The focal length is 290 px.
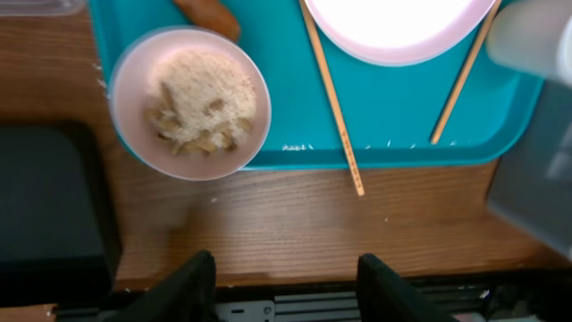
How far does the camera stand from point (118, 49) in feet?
0.782

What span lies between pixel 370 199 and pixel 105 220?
28.2 centimetres

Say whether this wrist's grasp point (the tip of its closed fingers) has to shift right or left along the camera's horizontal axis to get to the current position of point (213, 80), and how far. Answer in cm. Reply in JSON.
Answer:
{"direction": "left", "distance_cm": 6.2}

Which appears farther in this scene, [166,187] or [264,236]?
[264,236]

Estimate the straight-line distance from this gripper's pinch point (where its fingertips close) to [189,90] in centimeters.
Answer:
19.3

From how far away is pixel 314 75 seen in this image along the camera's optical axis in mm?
273

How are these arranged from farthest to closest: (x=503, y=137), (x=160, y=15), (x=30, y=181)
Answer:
(x=503, y=137), (x=30, y=181), (x=160, y=15)

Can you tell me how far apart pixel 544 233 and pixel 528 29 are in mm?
205

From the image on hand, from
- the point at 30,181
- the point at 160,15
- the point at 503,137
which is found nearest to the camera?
the point at 160,15

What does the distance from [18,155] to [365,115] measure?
331mm

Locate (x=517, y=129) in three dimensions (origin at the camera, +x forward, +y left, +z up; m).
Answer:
(0.310, -0.249, 0.035)

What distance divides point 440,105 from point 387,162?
0.080 m

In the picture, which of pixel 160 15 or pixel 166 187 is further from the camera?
pixel 166 187

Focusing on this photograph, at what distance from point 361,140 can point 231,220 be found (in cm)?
16.9

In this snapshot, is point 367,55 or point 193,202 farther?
point 193,202

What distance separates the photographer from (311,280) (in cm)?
38.2

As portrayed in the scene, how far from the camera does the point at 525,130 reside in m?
0.310

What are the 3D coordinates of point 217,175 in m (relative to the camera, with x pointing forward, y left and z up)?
(0.251, 0.060, -0.012)

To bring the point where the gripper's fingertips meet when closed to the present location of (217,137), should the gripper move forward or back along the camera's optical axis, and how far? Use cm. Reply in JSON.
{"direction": "forward", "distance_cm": 16.1}

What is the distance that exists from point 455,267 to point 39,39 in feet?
1.754

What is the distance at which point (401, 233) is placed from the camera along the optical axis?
369 mm

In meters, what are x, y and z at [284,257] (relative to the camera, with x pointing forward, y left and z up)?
(0.360, 0.003, -0.118)

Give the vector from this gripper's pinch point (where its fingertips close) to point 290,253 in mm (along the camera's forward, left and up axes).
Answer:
(264, -5, -79)

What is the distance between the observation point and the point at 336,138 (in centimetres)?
30.2

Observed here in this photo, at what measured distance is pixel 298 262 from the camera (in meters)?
0.366

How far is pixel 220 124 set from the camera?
0.823 ft

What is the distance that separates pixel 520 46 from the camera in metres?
0.241
